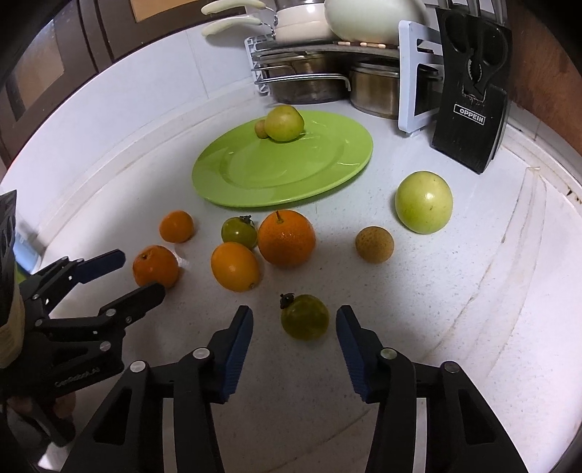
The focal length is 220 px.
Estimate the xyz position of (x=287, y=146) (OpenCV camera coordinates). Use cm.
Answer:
(-1.0, -13.2, 26.4)

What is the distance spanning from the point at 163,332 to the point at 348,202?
0.193 m

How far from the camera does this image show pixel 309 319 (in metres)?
0.118

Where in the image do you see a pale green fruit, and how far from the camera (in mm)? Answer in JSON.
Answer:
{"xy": [424, 202], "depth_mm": 138}

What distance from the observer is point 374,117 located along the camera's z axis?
304 mm

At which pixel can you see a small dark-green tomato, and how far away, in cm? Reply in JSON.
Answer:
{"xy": [305, 317], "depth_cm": 11.8}

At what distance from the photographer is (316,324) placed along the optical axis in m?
0.118

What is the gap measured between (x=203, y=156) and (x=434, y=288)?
297 millimetres

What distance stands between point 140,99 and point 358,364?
566 mm

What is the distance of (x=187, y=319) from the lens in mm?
152

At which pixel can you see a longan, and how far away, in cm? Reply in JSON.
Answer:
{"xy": [375, 244], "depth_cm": 14.2}

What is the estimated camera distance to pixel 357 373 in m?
0.073

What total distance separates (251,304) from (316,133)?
9.29 inches

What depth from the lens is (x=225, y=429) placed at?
102 mm

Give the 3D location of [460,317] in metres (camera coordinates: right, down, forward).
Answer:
(0.114, 0.046, 0.118)

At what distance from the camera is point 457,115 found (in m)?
0.176

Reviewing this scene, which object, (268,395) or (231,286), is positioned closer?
(268,395)

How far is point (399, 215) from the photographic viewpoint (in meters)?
0.164

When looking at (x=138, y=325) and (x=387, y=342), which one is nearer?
(x=387, y=342)

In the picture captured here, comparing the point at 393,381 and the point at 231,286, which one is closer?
the point at 393,381
